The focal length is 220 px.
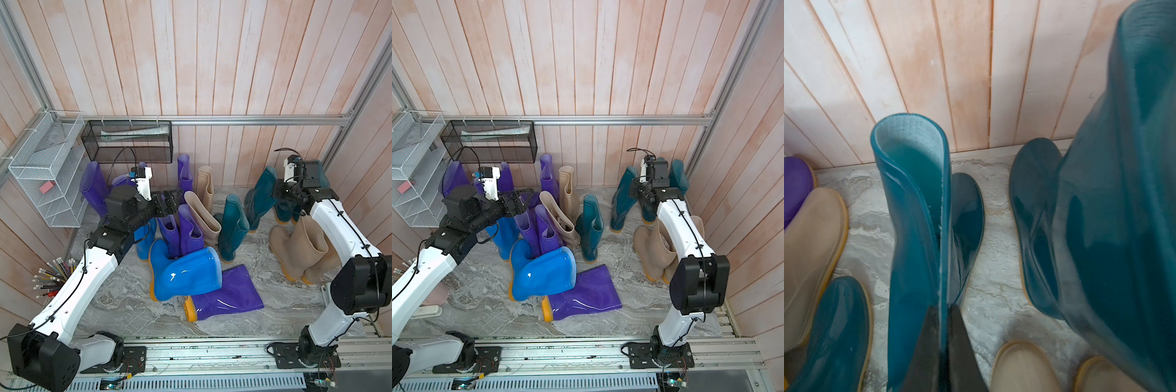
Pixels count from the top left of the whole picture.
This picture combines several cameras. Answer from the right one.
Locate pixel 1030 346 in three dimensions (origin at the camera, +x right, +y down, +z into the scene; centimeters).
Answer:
(5.7, 16.8, 27.6)

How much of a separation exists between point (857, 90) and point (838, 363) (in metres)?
0.348

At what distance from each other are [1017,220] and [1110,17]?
24.9cm

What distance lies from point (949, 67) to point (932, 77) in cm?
2.7

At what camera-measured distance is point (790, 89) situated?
299mm

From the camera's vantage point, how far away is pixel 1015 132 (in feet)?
1.348

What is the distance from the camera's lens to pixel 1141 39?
0.405 ft

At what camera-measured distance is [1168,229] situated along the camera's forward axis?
3.57 inches

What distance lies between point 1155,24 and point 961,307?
0.325 metres

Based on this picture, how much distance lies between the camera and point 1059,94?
1.159 feet

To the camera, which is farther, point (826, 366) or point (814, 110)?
point (814, 110)

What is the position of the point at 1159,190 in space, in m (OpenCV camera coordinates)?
(0.067, -0.002, 0.096)

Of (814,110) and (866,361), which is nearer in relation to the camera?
(866,361)

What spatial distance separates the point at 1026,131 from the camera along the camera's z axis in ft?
1.341

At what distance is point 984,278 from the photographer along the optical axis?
1.103 feet

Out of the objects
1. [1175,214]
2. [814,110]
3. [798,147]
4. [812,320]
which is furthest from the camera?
[798,147]

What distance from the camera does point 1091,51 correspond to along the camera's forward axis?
1.000ft
